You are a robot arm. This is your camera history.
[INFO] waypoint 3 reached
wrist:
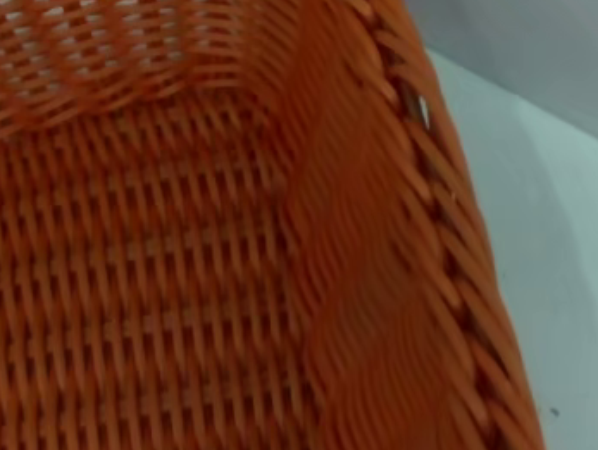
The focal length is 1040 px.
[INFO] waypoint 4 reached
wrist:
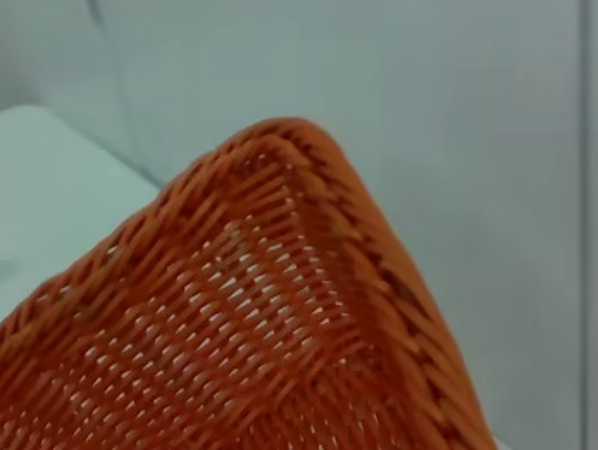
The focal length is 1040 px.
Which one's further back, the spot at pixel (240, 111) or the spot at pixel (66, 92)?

spot at pixel (66, 92)

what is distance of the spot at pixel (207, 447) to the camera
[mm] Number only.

492

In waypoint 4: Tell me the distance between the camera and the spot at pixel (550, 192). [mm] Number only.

390

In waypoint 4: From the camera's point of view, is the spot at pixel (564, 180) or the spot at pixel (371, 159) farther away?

spot at pixel (371, 159)

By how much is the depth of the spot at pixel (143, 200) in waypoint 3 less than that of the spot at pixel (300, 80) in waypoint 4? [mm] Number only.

177

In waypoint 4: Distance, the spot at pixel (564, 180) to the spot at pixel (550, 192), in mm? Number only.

11

